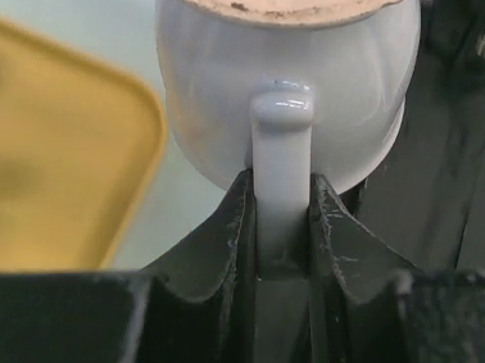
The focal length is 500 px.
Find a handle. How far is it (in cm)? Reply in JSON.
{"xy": [282, 109], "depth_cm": 11.1}
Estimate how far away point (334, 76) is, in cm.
11.6
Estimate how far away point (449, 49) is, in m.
0.300
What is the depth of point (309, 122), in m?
0.116
